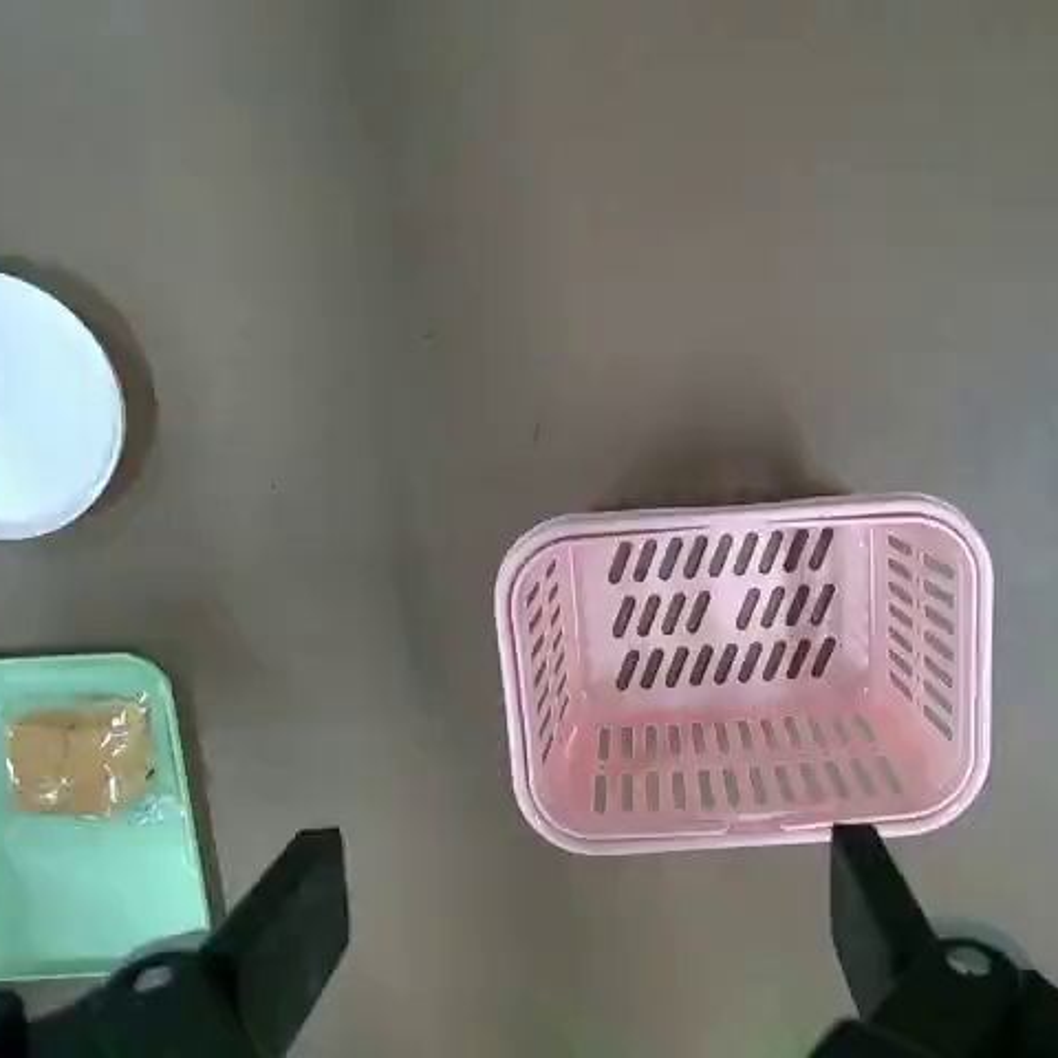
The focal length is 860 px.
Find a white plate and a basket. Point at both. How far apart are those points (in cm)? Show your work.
White plate: at (29, 406), depth ≈ 59.0 cm
Basket: at (730, 677), depth ≈ 62.7 cm
Gap in the image plane ≈ 52.9 cm
Depth gap = 62.7 − 59.0 = 3.7 cm
Total distance = √(gap in the image plane² + depth gap²) = √(52.9² + 3.7²) = 53.0 cm
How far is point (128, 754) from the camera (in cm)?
61.4
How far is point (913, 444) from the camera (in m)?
0.595
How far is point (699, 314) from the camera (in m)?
0.579
